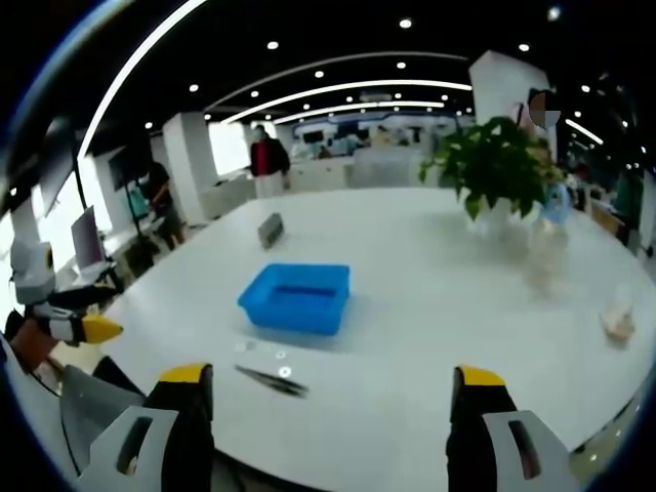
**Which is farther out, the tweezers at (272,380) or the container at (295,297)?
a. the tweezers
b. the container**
b

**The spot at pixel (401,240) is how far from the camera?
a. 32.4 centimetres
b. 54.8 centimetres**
b

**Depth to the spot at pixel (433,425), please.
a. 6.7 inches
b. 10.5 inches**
a

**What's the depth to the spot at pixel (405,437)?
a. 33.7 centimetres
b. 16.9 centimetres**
b

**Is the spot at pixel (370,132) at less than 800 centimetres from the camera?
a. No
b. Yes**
b

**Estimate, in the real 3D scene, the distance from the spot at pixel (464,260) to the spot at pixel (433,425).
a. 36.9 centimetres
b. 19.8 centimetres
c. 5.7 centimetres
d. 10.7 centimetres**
a

